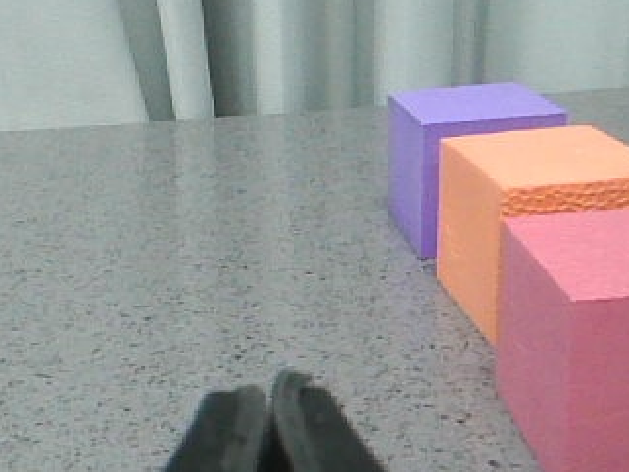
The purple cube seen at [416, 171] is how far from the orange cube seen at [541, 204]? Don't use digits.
Four inches
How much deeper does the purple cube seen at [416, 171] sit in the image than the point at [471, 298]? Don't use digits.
Two inches
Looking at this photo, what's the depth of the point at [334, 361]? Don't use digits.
Thirteen inches
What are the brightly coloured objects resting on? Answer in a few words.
A grey speckled surface
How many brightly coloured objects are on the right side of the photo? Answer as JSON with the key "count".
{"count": 3}
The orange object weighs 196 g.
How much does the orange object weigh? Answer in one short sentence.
The orange object weighs 196 g.
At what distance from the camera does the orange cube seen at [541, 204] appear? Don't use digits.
Thirteen inches
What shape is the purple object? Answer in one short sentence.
The purple object is shaped like a cube.
